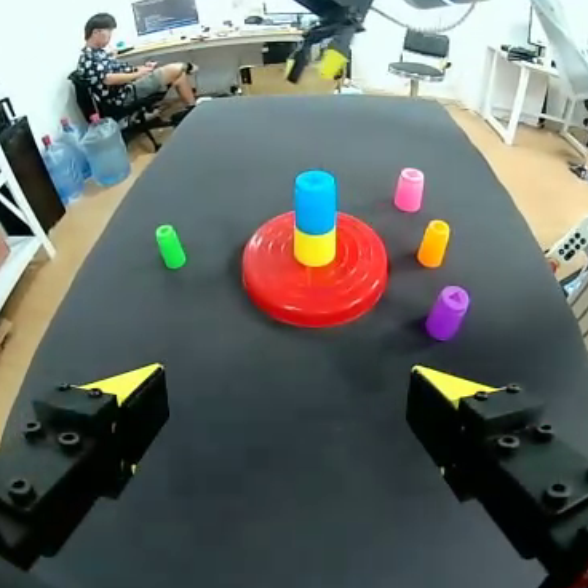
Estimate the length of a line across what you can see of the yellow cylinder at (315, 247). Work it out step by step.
Real span ≈ 4.3 cm
Edges: (294, 247), (334, 247)
Span in pixels = 334 - 294 = 40 px
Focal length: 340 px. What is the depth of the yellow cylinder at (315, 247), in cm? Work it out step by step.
Distance from the camera = focal length * real span / span in pixels = 340 * 4.3 / 40 = 36.5 cm
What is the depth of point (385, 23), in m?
2.17
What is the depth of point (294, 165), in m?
0.59
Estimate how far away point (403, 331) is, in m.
0.33
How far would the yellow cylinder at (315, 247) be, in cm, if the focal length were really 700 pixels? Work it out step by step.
Distance from the camera = focal length * real span / span in pixels = 700 * 4.3 / 40 = 75.2 cm
